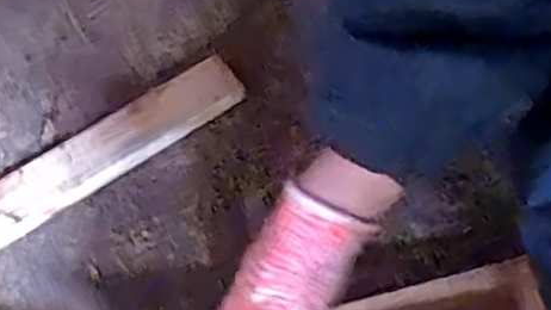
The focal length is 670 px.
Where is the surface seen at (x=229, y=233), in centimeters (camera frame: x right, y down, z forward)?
(-4.2, 6.9, 60.0)

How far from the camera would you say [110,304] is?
57.5 cm

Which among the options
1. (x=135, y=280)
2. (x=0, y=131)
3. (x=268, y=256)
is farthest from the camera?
(x=0, y=131)

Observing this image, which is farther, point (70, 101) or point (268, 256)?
point (70, 101)

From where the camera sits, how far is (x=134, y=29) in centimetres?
69.4

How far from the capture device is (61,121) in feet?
2.119

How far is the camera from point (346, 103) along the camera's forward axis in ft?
2.075

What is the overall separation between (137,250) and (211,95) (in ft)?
0.522

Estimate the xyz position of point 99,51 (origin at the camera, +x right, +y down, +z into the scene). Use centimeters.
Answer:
(-18.2, -10.7, 67.8)

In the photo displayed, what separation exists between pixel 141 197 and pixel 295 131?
0.512ft

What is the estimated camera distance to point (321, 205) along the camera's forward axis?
371 mm

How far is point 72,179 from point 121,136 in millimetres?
59

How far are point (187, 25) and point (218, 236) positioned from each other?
236mm

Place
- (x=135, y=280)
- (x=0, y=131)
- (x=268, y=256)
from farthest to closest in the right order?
(x=0, y=131) > (x=135, y=280) > (x=268, y=256)

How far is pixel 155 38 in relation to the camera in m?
0.689

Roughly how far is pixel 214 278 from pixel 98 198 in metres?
0.131

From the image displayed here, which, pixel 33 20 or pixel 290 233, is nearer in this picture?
pixel 290 233

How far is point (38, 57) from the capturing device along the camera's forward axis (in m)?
0.683

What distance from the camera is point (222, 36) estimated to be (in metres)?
0.688

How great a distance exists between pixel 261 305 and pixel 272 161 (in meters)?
0.276

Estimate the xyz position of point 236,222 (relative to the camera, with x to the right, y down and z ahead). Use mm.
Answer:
(-35, 60, 603)

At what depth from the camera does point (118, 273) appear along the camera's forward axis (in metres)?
0.583
